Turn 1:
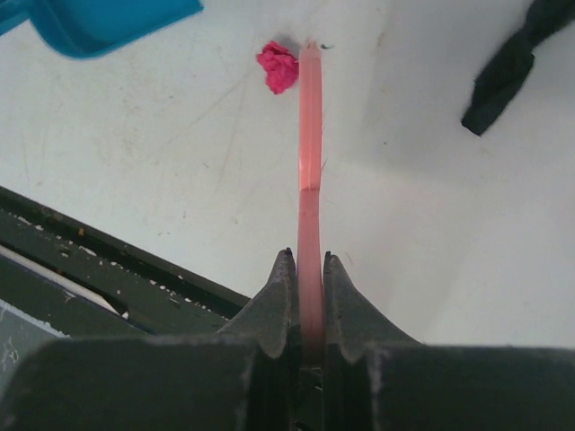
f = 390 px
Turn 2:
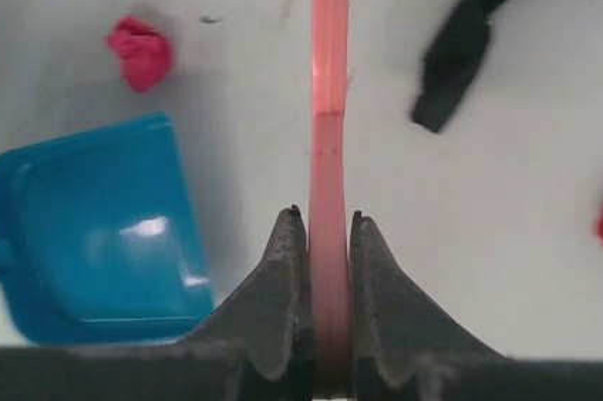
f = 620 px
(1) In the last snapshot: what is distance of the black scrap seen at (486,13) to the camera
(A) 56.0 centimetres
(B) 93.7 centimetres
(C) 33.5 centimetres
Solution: C
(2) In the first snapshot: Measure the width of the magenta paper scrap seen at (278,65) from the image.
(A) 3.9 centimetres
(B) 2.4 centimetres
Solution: A
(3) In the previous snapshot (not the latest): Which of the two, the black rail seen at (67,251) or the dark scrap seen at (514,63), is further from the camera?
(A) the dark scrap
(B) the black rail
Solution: B
